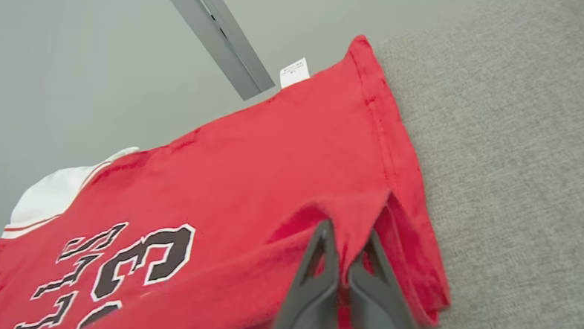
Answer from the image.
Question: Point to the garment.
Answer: (271, 180)

